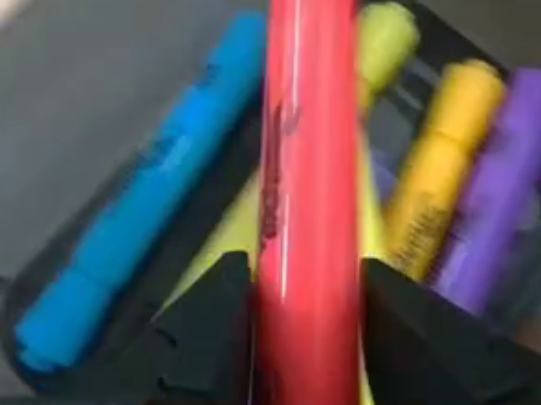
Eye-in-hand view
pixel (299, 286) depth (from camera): 9.0 cm
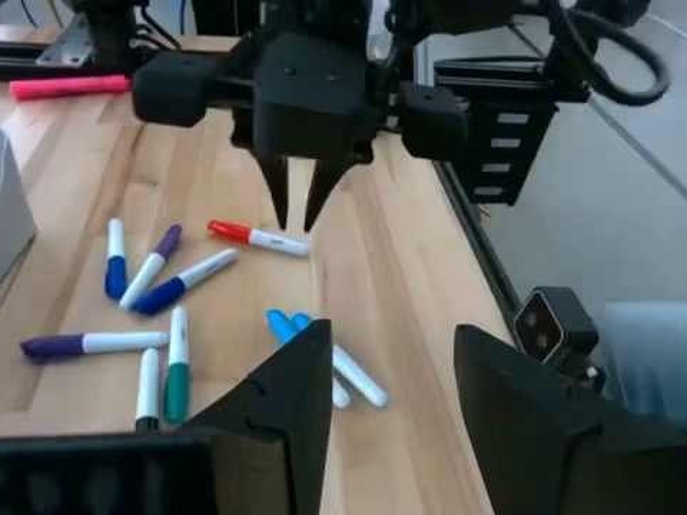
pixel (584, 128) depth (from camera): 234.4 cm
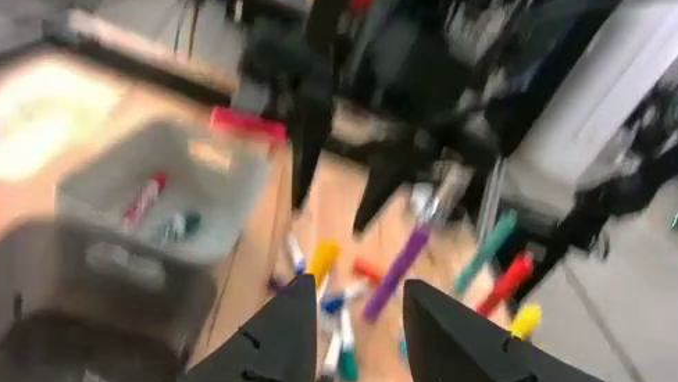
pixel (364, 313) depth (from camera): 41.3 cm
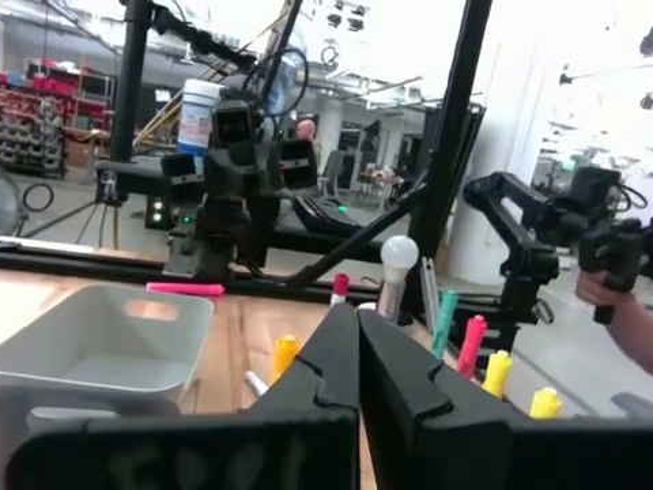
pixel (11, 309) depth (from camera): 52.7 cm
